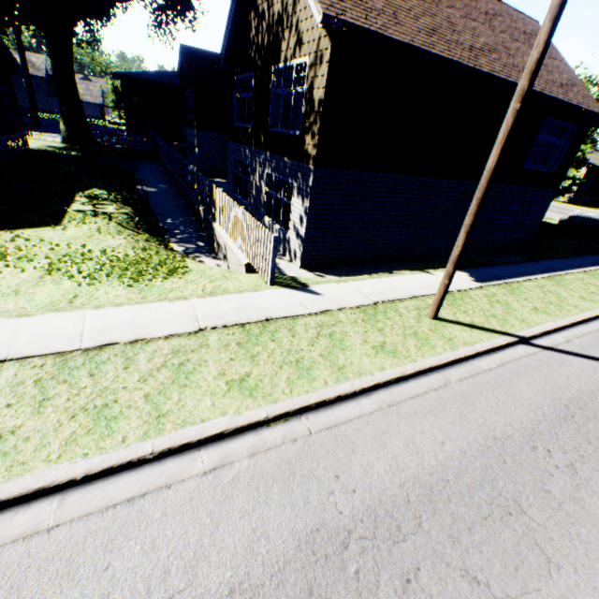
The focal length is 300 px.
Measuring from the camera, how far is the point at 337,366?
4914 mm

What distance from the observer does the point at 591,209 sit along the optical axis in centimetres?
3616

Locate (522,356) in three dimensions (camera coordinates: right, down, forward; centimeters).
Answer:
(456, 116, 611)

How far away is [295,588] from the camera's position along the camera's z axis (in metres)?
2.53

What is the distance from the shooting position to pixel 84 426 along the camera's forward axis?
3.44 metres

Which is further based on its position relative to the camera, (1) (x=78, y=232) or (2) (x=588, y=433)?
(1) (x=78, y=232)

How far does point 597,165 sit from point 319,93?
48185 millimetres

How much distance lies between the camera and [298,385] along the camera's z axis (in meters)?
4.43

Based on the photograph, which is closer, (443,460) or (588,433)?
(443,460)

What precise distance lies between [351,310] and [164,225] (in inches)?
417

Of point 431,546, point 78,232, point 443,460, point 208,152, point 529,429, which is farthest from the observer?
point 208,152

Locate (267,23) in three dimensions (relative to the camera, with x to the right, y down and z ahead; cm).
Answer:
(-120, -1021, 1109)

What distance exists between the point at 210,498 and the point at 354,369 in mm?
2735

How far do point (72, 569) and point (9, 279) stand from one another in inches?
238

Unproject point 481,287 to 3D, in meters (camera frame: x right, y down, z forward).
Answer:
(5.35, -0.34, 8.80)

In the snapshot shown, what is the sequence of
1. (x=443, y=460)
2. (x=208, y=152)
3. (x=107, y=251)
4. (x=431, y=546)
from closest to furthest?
(x=431, y=546) < (x=443, y=460) < (x=107, y=251) < (x=208, y=152)

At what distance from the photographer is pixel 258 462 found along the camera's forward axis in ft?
11.3

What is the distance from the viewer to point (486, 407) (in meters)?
4.69

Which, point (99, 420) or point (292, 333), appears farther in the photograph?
point (292, 333)

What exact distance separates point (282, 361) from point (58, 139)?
35.4 metres

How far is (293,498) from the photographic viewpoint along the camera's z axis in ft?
10.4

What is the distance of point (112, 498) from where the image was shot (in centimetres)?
295

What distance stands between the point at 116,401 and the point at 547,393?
675 centimetres
